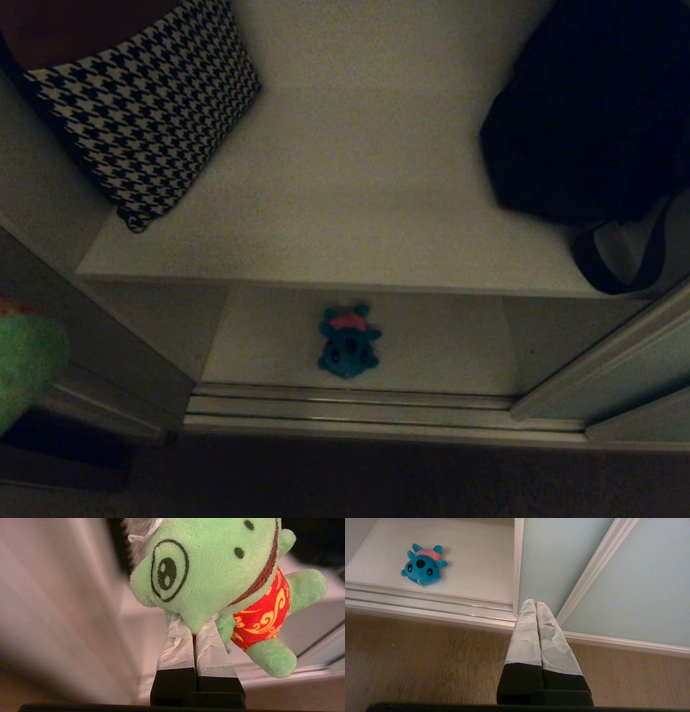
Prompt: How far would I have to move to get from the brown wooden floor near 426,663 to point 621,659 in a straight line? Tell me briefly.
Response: Estimated: 0.757 m.

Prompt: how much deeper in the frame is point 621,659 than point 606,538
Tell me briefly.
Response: Something like 0.409 m.

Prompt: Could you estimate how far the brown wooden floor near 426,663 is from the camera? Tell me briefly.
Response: Roughly 0.645 m.

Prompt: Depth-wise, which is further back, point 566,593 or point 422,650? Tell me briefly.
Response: It's point 422,650.

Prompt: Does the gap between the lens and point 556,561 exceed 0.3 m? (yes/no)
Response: Yes.

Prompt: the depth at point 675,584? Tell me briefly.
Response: Approximately 0.347 m.

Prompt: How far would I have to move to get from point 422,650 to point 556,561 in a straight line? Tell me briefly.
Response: 0.589 m

